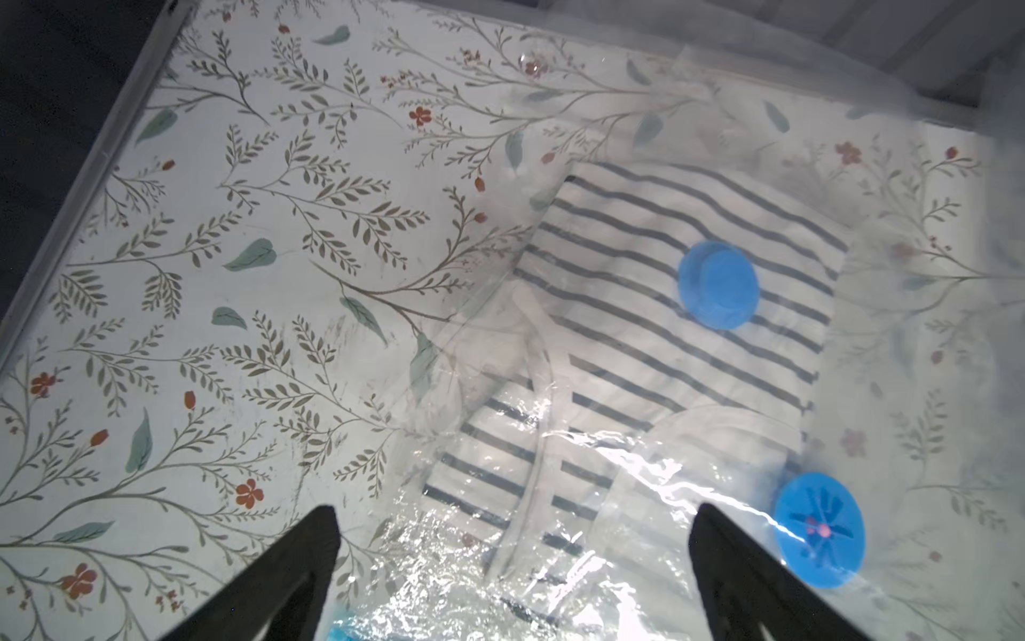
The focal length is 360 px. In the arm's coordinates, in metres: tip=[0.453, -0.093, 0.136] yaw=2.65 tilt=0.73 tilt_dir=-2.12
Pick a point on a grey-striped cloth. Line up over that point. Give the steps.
Grey-striped cloth: pixel (528, 473)
Where the gripper would land: (502, 468)
Gap right in the picture ≈ 0.015 m
Gap up in the picture ≈ -0.002 m
Picture right, in the arm's axes = (cos(yaw), sin(yaw)) = (cos(2.65), sin(2.65)) = (-0.882, 0.472)
Picture up, in the arm's axes = (-sin(yaw), cos(yaw)) = (-0.472, -0.882)
Move = gap right · picture right + gap up · picture up = 0.015 · (-0.882, 0.472) + (-0.002) · (-0.472, -0.882) = (-0.012, 0.009) m
Goal = tip + move = (0.453, -0.093) + (-0.012, 0.009) = (0.441, -0.084) m
Length of the move = √((-0.012)² + 0.009²) = 0.015 m
Already lined up (within 0.02 m)? 0.015 < 0.02, so yes
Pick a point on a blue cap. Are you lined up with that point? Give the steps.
Blue cap: pixel (720, 292)
Where the gripper would land: (502, 468)
Gap right in the picture ≈ 0.134 m
Gap up in the picture ≈ 0.097 m
Picture right, in the arm's axes = (cos(yaw), sin(yaw)) = (cos(2.65), sin(2.65)) = (-0.882, 0.472)
Picture up, in the arm's axes = (-sin(yaw), cos(yaw)) = (-0.472, -0.882)
Move = gap right · picture right + gap up · picture up = 0.134 · (-0.882, 0.472) + 0.097 · (-0.472, -0.882) = (-0.164, -0.022) m
Goal = tip + move = (0.453, -0.093) + (-0.164, -0.022) = (0.289, -0.115) m
Length of the move = √((-0.164)² + (-0.022)²) = 0.165 m
Lined up (within 0.02 m)? 0.165 ≥ 0.02, so no
